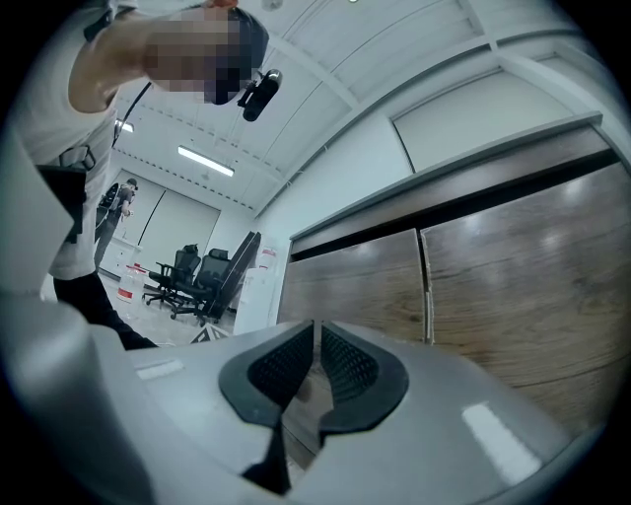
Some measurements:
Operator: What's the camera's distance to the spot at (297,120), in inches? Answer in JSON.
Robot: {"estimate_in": 66}
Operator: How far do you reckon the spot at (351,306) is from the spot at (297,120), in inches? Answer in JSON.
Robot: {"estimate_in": 94}
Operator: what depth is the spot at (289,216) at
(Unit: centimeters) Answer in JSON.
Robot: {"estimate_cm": 210}
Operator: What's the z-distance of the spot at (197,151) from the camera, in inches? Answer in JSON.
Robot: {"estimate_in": 81}
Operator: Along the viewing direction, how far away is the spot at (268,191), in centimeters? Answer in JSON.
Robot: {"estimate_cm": 319}
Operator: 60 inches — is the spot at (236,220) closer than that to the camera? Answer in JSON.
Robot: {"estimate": false}
